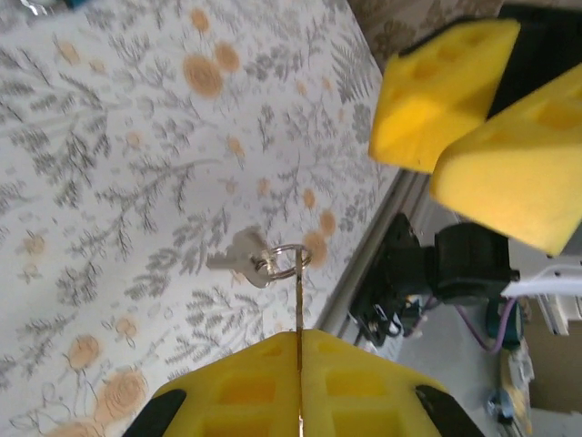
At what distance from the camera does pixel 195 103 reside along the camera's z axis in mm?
304

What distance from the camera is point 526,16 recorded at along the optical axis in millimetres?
126

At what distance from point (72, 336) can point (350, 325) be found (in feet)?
0.94

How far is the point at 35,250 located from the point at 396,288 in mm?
373

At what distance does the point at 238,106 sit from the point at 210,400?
12.32 inches

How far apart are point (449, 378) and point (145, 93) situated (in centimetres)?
58.9

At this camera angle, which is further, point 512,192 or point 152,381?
point 152,381

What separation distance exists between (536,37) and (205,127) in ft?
0.80

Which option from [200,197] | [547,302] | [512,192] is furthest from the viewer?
[547,302]

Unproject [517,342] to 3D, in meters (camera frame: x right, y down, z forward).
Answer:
(0.454, 0.251, 0.712)

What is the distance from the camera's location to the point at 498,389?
709mm

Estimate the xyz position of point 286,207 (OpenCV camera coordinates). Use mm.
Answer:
(-7, -12, 365)

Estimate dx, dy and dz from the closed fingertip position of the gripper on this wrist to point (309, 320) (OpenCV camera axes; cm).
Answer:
(1.4, 6.8, 26.7)

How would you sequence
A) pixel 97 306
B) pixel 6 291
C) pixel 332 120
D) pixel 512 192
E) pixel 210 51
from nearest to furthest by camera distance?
pixel 512 192, pixel 6 291, pixel 97 306, pixel 210 51, pixel 332 120

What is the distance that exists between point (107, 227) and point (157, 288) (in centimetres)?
5.4

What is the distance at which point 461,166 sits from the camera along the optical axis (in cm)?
8.4

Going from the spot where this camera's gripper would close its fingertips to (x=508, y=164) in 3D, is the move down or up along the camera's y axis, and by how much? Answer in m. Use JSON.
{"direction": "up", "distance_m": 0.047}

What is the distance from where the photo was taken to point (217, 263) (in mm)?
289

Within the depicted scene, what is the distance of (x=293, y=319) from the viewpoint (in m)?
0.34

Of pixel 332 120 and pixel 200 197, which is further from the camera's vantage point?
pixel 332 120

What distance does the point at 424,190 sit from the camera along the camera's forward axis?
2.039ft

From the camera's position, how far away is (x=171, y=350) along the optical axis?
0.25 metres

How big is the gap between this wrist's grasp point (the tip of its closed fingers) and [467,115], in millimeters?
97

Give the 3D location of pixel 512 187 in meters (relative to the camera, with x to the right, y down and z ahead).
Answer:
(0.052, -0.008, 0.083)

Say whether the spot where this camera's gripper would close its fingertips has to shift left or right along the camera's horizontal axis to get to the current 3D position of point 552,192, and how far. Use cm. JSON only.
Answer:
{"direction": "right", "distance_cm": 5.8}

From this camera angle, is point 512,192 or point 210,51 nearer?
point 512,192

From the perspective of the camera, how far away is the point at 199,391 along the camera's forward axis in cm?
6.4
